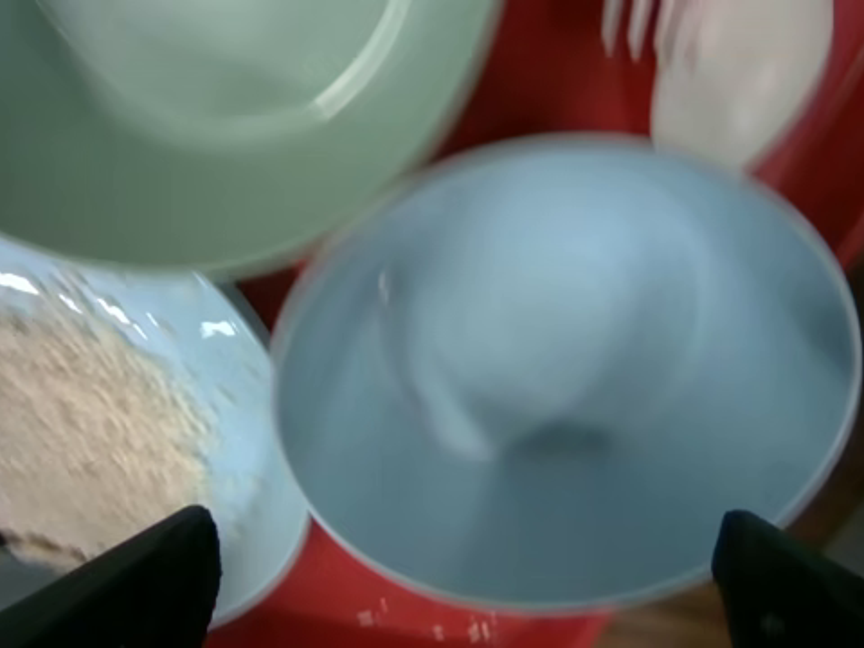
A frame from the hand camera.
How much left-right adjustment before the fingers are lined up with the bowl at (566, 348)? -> 27 millimetres right
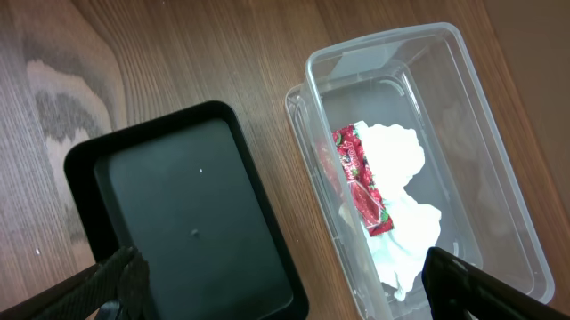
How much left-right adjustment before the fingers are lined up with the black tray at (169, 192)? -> 140 millimetres left
